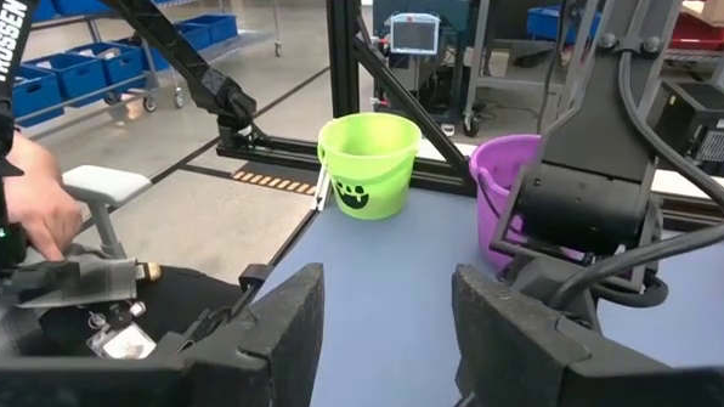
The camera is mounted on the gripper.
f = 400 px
1. Which is nearer to the camera, would you say: the surface at (474, 30) or the surface at (304, 351)?
Going with the surface at (304, 351).
2. Which is nearer to the camera, would you say: the surface at (416, 237) or the surface at (142, 49)?
Going with the surface at (416, 237).
3. Which is nearer to the camera, would you say: the surface at (686, 213) or the surface at (480, 82)?
Going with the surface at (686, 213).
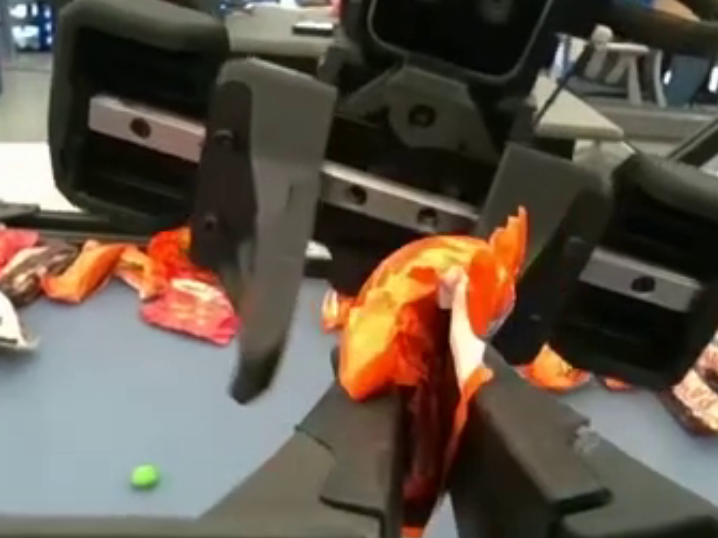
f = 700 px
4. Which is nearer to the camera, would you say: the surface at (455, 35) or the surface at (515, 211)?
Going with the surface at (515, 211).
5. Which is nearer to the camera, would you say: the surface at (481, 226) or the surface at (93, 307)?
Going with the surface at (481, 226).
6. Which is nearer to the camera, would you say: the surface at (69, 67) or the surface at (43, 339)?
Going with the surface at (69, 67).
